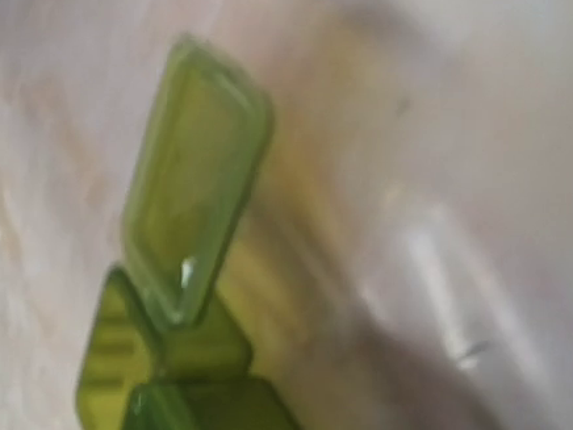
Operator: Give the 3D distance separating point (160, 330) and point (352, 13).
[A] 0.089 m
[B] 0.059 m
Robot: [B] 0.059 m
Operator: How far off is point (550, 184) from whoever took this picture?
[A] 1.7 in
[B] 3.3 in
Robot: [B] 3.3 in
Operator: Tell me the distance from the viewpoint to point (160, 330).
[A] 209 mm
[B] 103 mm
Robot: [B] 103 mm
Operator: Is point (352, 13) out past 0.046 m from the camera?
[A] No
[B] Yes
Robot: [B] Yes
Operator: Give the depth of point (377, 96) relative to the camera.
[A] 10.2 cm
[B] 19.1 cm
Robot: [A] 10.2 cm
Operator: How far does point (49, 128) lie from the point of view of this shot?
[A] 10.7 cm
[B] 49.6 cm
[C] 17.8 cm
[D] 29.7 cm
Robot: [C] 17.8 cm
